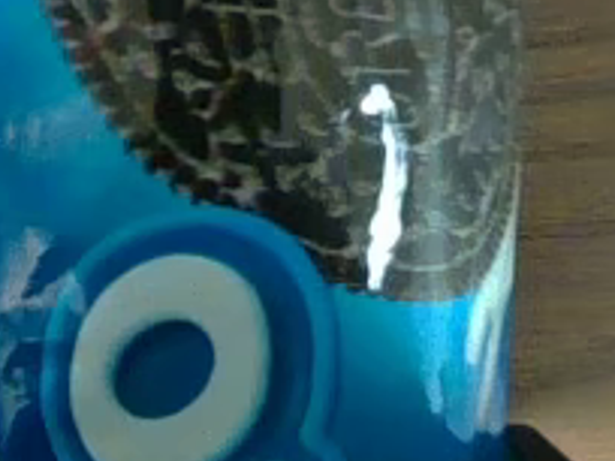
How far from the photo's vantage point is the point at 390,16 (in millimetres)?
61

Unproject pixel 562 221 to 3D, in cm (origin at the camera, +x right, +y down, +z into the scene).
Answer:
(2.6, -0.1, 10.3)

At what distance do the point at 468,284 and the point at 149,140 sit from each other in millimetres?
23

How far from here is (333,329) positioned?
0.065 m

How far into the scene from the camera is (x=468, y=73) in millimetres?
63

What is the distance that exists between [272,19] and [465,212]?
18mm

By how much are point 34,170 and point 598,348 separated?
0.224 ft

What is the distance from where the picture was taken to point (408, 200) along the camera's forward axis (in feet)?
0.209

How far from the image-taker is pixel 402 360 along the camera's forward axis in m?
0.066

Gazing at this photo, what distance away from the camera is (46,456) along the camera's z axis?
67 millimetres

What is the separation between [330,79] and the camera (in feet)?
0.201

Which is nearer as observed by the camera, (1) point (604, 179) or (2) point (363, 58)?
(2) point (363, 58)

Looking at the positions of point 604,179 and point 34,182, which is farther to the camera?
point 604,179

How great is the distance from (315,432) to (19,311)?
0.070 ft

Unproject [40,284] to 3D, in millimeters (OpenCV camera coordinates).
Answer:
(-18, 4, 64)

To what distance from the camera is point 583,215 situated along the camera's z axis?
0.337 ft

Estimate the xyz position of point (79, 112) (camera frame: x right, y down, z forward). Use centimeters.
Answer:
(-1.4, -0.8, 6.1)

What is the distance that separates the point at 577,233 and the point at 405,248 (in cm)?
4.4

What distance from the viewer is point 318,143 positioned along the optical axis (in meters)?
0.062

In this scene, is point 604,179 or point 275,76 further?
point 604,179
